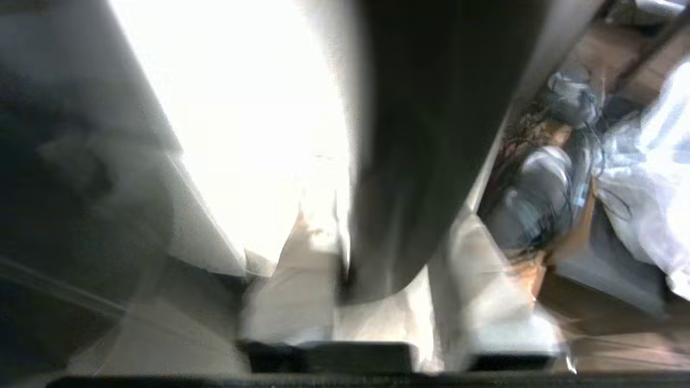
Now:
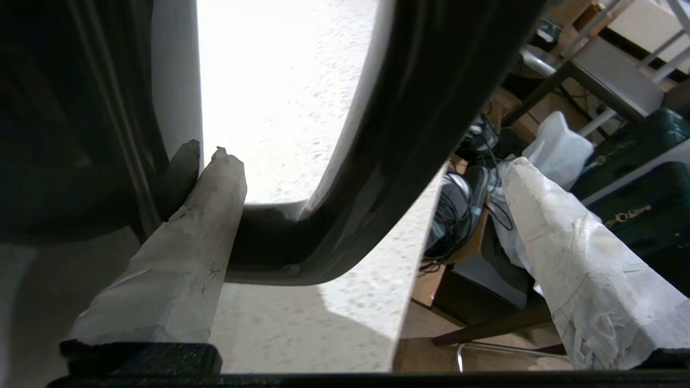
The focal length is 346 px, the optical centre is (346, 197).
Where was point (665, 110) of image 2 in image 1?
out of view
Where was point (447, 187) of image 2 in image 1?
[540, 179]
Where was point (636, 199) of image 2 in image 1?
out of view
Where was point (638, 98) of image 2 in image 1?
out of view
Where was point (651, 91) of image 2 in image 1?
out of view
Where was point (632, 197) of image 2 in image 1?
out of view
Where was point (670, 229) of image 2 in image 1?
out of view
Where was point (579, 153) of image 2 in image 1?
out of view
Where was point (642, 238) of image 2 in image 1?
out of view
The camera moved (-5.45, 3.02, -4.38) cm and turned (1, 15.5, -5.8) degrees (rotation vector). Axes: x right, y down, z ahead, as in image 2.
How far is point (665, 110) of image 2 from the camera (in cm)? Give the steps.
Same point in image 1: out of view, so can't triangulate
Depth by eye ~ 103.4 cm
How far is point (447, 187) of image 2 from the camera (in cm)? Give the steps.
Same point in image 1: (540, 179)
Lens distortion: small
With the camera's turn undone = (540, 179) rotated by (-1, -15.5, 5.8) degrees = (431, 200)
Parallax in x = 431 - 447 = -16 px
Pixels from centre = 431 - 346 = 85 px
Depth = (focal length * move right - pixels from centre * move ahead) / parallax = (346 * (-5.45) - 85 * (-4.38)) / (-16) = (-1885.7 - (-372.3)) / (-16) = -1513.4 / (-16) = 94.6 cm
